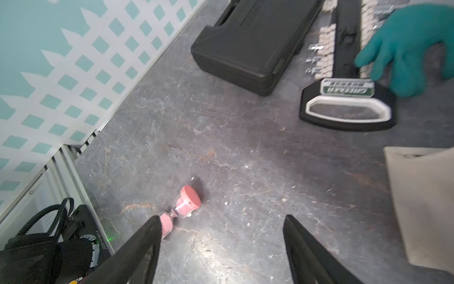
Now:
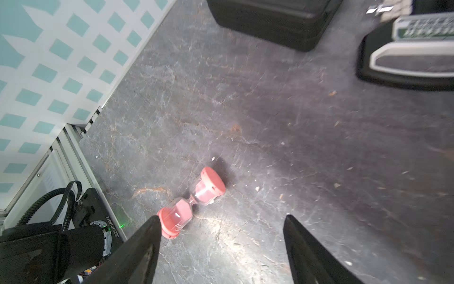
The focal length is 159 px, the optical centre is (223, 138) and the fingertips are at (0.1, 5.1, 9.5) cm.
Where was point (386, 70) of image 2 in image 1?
[317, 115]
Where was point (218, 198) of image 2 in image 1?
[194, 212]
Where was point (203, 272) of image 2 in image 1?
[179, 277]
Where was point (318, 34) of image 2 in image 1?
[271, 86]
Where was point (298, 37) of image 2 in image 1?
[257, 87]
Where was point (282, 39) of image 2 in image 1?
[248, 86]
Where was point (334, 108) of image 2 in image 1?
[284, 140]
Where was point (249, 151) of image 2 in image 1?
[221, 172]
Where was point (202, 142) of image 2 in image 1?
[184, 164]
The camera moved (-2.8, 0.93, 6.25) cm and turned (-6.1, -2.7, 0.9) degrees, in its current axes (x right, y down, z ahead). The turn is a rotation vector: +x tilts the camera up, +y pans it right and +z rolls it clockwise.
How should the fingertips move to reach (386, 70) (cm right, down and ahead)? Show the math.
Same point in image 1: (317, 115)
Lens distortion: small
With the camera's turn undone = (317, 115) rotated by (6.1, 2.7, -0.9) degrees = (329, 95)
Disparity in x = 329 - 386 = -57 px
Pixels from centre = 329 - 223 = 106 px
Depth = (focal length * move right - pixels from centre * move ahead) / disparity = (159 * (-2.8) - 106 * 6.25) / (-57) = (-445.2 - 662.5) / (-57) = -1107.7 / (-57) = 19.4 cm
Right of the camera: about 20.0 cm
Down from the camera: about -7.8 cm
Offset = (right, down, depth) - fingertips = (20.0, -7.8, 19.4) - (0.1, 5.1, 9.5) = (19.9, -12.9, 9.9) cm
Between the fingers? no
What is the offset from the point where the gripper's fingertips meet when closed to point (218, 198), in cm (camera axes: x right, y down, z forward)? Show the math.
Same point in image 1: (194, 212)
Lens distortion: small
With the camera's turn undone = (194, 212) rotated by (6.1, 2.7, -0.9) degrees = (204, 192)
Disparity in x = 204 - 218 = -14 px
Pixels from centre = 204 - 223 = -19 px
Depth = (focal length * move right - pixels from centre * move ahead) / disparity = (159 * (-2.8) - (-19) * 6.25) / (-14) = (-445.2 - (-118.75)) / (-14) = -326.45 / (-14) = 23.3 cm
Right of the camera: about -0.8 cm
Down from the camera: about 8.3 cm
Offset = (right, down, depth) - fingertips = (-0.8, 8.3, 23.3) - (0.1, 5.1, 9.5) = (-0.9, 3.2, 13.8) cm
Between the fingers? no
